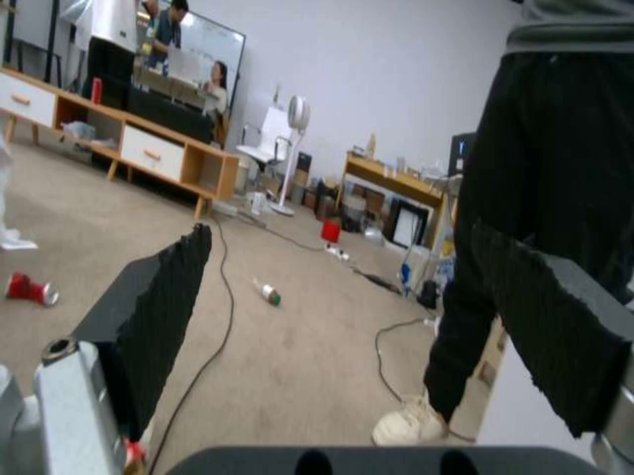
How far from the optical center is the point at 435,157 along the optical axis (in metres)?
4.87

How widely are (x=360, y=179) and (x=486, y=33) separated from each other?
244.5cm

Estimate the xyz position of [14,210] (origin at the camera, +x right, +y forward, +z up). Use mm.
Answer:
(-1290, 1358, 91)

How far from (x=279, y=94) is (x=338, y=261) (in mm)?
3112

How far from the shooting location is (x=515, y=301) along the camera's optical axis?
9.4 cm

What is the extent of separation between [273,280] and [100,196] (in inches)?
44.89

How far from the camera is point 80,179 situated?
2.06m

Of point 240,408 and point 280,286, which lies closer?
point 240,408

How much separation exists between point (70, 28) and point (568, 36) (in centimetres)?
524.8

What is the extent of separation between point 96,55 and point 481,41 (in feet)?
15.80

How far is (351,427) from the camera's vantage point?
0.92m

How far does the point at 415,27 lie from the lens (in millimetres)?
4734

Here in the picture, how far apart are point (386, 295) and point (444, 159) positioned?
3.24 m

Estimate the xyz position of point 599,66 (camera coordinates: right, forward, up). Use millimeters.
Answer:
(610, 693, 280)

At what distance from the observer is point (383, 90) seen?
483.7 cm

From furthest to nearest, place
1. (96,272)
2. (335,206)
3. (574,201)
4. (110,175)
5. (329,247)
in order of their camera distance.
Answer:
1. (335,206)
2. (329,247)
3. (110,175)
4. (96,272)
5. (574,201)

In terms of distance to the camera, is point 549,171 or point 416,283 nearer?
point 549,171

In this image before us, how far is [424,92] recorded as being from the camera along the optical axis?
15.754 ft

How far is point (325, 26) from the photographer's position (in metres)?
4.82

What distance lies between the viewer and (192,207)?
2.45m

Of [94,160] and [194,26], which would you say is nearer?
[94,160]

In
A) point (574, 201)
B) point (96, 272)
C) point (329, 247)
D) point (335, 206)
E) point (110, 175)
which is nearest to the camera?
point (574, 201)

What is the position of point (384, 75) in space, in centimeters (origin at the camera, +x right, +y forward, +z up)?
(100.3, 481.9, 185.1)
